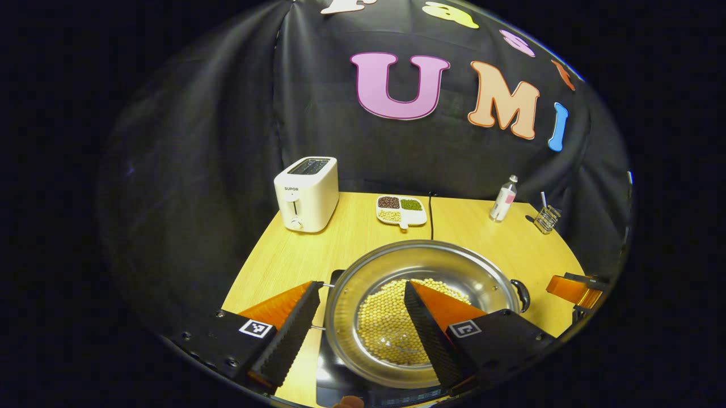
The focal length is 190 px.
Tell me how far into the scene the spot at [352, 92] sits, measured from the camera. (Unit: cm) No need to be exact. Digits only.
47
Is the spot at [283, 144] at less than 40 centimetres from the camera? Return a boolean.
False
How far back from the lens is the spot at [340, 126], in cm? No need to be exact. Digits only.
56
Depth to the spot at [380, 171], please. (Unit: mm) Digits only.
654
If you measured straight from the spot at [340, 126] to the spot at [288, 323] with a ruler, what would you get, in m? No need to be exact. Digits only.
0.62
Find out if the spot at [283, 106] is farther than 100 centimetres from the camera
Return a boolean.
False
